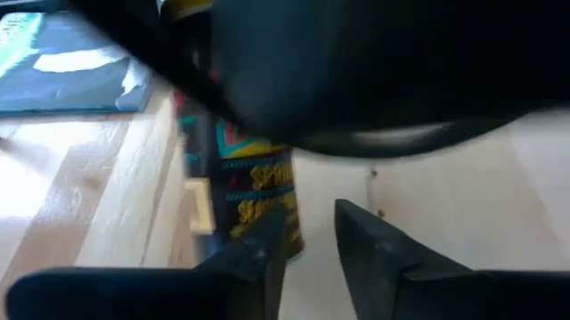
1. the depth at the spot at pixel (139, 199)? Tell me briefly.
18.7cm or so.
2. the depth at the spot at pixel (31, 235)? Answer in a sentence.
Its depth is about 18.4cm.
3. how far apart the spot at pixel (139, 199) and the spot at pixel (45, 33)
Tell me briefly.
25.8cm or so.
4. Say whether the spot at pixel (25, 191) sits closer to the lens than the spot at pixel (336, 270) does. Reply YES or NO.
NO
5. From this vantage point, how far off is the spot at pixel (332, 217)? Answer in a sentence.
I'd say 16.2cm.
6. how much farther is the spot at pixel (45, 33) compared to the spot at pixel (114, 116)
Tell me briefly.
7.5cm.
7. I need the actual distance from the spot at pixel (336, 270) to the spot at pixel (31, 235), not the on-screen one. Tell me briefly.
19.1cm or so.
